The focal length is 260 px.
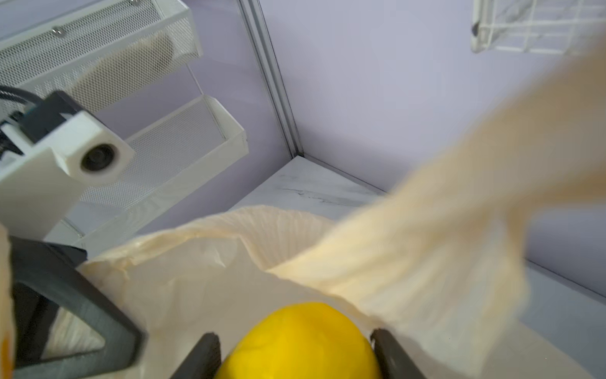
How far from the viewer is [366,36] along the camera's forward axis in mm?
369

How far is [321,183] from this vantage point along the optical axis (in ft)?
1.90

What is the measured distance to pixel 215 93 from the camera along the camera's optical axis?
0.54 meters

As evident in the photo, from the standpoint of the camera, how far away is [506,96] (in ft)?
0.93

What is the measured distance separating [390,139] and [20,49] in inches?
21.57

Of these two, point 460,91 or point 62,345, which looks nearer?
point 62,345

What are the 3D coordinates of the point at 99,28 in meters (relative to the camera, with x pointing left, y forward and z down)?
(0.307, 0.382, -0.226)

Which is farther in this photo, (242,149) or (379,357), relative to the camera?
(242,149)

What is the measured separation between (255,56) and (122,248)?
0.52 metres

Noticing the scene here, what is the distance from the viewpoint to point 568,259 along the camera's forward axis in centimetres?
32.1

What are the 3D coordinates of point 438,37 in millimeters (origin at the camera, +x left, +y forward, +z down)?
(-152, 302, -160)

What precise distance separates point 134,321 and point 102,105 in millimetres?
323

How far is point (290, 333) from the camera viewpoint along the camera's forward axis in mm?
77

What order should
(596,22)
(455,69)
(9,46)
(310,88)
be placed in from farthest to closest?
(310,88)
(9,46)
(455,69)
(596,22)

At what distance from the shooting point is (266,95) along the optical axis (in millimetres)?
613

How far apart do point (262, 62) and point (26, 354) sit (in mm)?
565

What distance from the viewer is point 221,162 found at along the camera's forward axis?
454 mm

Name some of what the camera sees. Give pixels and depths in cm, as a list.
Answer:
- yellow round fruit [296,369]: 7.0 cm
